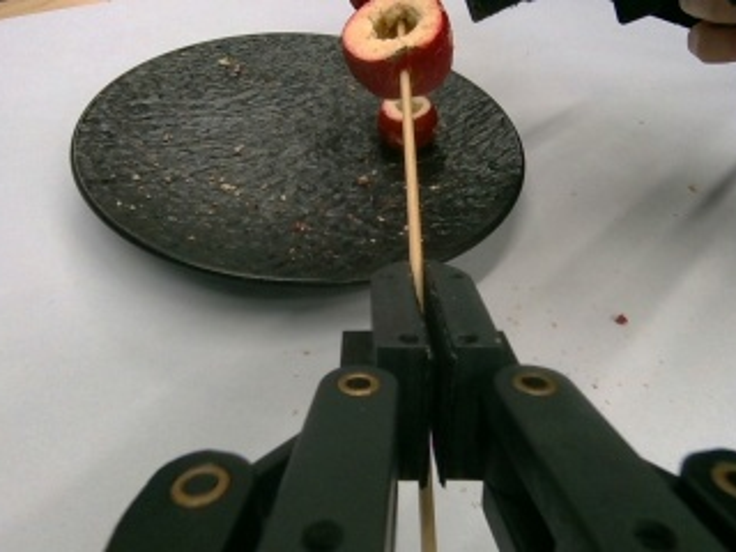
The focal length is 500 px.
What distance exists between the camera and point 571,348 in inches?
7.58

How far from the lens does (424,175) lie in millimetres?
243

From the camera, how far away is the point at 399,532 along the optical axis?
0.458 ft

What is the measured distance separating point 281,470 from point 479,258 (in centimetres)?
17.2

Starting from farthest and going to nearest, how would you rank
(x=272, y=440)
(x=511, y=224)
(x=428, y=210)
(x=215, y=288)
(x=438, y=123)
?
(x=438, y=123) → (x=511, y=224) → (x=428, y=210) → (x=215, y=288) → (x=272, y=440)

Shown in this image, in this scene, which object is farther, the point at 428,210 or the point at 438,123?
the point at 438,123

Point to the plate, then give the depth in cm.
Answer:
(224, 148), 24.3 cm

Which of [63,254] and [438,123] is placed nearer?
[63,254]

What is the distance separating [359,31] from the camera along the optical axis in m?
0.185

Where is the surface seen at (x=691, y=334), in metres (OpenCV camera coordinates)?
(0.131, 0.024, 0.202)

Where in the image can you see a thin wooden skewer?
(412, 173)

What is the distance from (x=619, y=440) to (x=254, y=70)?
0.285 m

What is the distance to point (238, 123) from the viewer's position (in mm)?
258

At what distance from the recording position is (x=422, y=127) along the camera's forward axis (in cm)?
24.6

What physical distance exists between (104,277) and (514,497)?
0.179m

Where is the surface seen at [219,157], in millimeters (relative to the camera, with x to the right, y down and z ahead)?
(-71, -56, 237)

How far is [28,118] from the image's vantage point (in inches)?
10.38

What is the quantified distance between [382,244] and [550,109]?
0.191m

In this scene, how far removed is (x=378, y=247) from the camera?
198 millimetres
